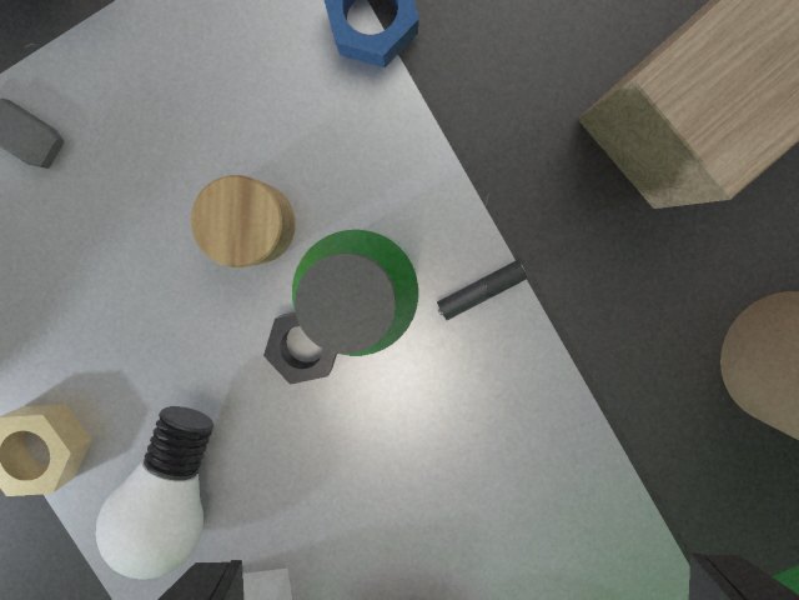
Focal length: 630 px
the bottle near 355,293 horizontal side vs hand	left
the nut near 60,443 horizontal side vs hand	left
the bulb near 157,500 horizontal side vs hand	left
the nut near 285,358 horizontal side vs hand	left
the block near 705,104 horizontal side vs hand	right
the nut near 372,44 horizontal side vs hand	left
